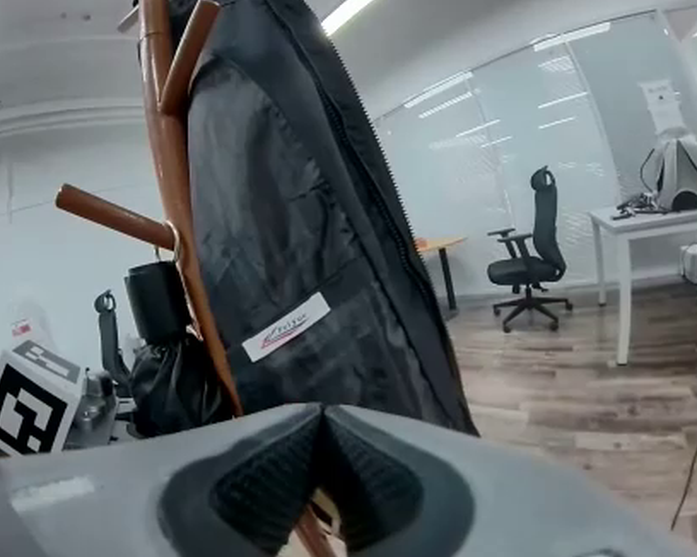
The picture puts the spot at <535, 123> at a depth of 2.06 metres.
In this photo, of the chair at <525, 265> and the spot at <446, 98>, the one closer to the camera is the chair at <525, 265>.
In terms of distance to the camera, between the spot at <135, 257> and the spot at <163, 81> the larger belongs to the spot at <135, 257>.
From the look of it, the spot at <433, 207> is 2.98 metres from the camera.
